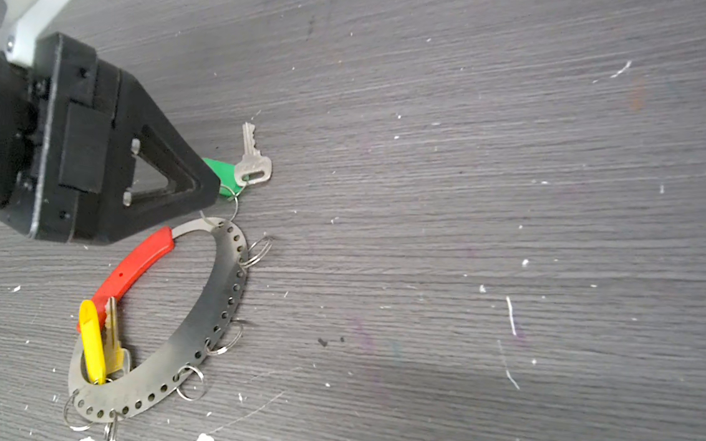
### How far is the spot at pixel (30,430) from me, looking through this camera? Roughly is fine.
about 20 centimeters

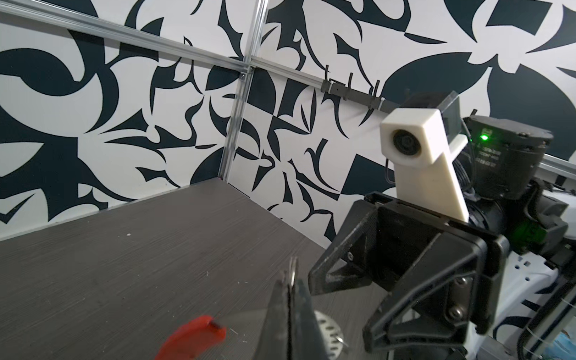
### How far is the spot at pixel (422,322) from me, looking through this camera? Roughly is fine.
about 15 centimeters

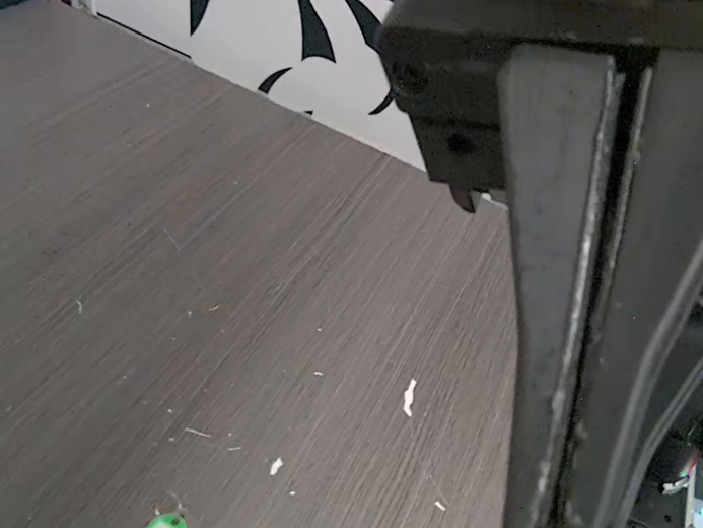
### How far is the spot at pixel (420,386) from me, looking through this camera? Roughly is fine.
about 55 centimeters

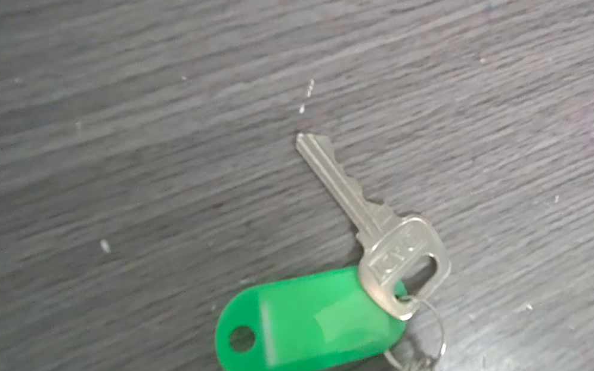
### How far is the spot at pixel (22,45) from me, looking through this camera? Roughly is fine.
about 11 centimeters

